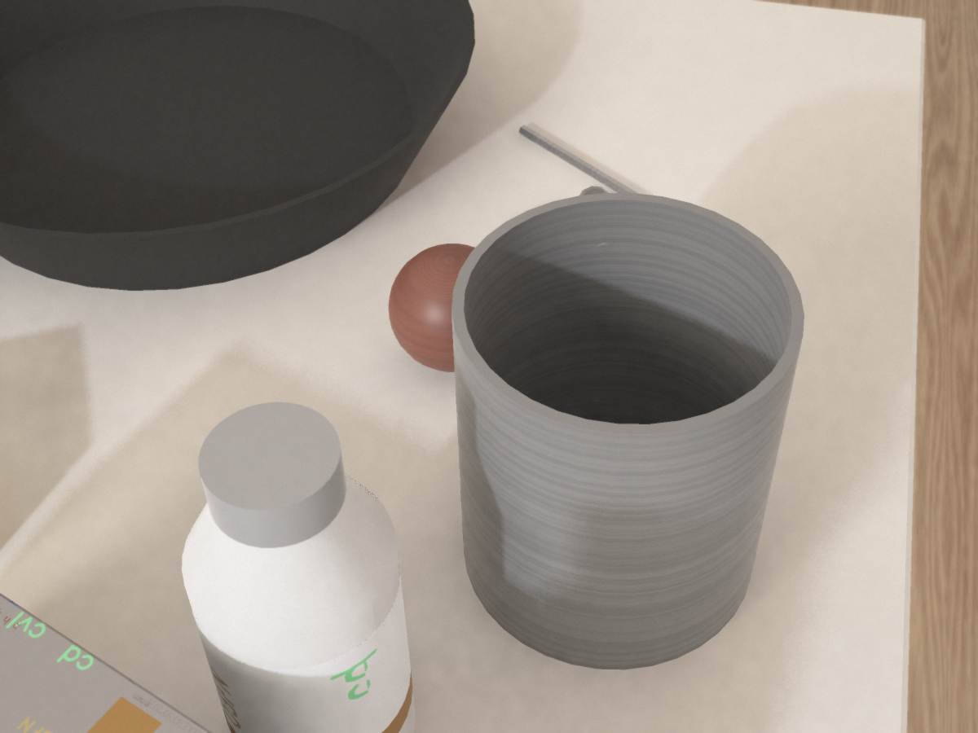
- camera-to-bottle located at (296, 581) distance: 285 mm
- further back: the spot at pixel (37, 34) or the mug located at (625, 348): the spot at pixel (37, 34)
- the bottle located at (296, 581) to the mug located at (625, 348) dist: 149 mm
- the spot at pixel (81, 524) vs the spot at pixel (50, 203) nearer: the spot at pixel (81, 524)
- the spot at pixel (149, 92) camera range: 565 mm
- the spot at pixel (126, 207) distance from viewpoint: 511 mm
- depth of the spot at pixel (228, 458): 281 mm
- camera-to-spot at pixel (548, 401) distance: 410 mm
